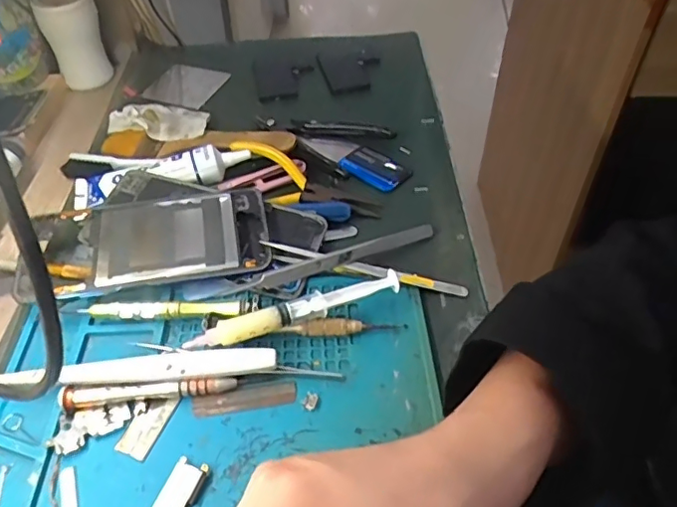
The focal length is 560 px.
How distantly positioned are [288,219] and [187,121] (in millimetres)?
152

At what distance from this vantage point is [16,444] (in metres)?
0.29

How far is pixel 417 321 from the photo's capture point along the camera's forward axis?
1.125 ft

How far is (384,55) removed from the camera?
550 mm

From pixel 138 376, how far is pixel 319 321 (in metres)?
0.11

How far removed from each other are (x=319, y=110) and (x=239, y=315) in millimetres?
244

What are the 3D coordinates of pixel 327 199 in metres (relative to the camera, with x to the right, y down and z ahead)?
(-0.009, -0.040, 0.416)

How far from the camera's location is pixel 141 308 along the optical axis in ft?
1.11

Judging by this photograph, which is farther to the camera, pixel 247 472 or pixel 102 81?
pixel 102 81

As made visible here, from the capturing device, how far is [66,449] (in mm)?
288

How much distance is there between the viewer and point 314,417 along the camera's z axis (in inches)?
11.89

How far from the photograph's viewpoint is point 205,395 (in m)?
0.31

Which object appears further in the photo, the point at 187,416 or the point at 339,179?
the point at 339,179

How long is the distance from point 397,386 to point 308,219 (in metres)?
0.14

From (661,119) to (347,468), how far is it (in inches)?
31.04

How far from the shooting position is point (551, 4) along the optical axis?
613 millimetres

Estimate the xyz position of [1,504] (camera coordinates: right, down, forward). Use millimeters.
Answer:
(-167, 125, 273)

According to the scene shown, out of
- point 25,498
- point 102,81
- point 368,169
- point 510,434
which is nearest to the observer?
point 510,434

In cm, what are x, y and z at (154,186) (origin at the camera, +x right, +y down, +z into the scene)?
(-13.4, -4.9, 40.7)

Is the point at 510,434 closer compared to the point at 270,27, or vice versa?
the point at 510,434

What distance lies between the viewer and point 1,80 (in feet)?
1.60

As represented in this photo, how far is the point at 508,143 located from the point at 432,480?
3.652 feet

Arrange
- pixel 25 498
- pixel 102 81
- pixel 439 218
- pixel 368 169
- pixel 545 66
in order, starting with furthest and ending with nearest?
pixel 545 66, pixel 102 81, pixel 368 169, pixel 439 218, pixel 25 498
